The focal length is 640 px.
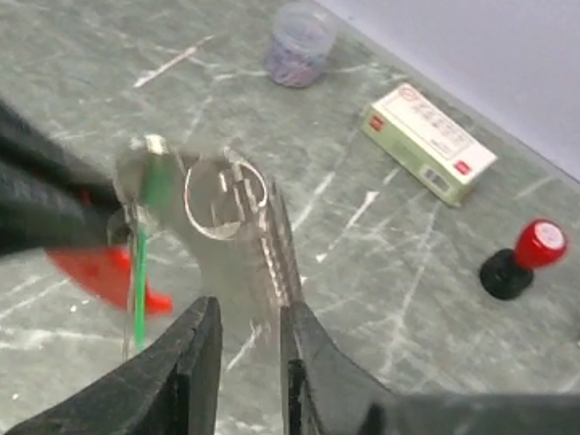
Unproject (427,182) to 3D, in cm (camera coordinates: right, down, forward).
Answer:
(12.4, -3.1, 57.5)

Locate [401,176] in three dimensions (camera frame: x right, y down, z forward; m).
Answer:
(0.102, -0.037, 0.583)

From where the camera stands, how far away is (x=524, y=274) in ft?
1.702

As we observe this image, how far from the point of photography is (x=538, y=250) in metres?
0.483

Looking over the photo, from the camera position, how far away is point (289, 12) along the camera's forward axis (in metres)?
0.586

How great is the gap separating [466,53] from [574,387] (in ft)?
1.111

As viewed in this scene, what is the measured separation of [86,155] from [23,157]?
34.5 cm

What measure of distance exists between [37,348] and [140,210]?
274 millimetres

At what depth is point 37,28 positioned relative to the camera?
0.572 meters

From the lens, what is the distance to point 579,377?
1.682 feet

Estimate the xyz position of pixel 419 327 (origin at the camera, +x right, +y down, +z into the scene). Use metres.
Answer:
(0.102, 0.087, 0.501)

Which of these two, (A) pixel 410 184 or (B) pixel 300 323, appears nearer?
(B) pixel 300 323

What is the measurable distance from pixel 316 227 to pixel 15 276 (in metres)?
0.235

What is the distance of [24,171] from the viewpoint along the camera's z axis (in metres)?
0.182

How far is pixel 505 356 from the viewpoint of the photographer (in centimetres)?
50.7

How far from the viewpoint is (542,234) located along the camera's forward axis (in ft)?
1.590

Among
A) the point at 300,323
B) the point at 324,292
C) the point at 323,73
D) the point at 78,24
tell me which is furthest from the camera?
the point at 323,73

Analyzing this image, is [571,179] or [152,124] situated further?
[571,179]

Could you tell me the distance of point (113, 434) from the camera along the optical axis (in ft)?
0.233

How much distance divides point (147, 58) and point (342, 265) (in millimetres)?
263

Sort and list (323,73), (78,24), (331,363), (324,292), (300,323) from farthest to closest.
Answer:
(323,73)
(78,24)
(324,292)
(300,323)
(331,363)

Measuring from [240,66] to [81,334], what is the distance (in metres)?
0.302

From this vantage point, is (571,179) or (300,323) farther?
(571,179)
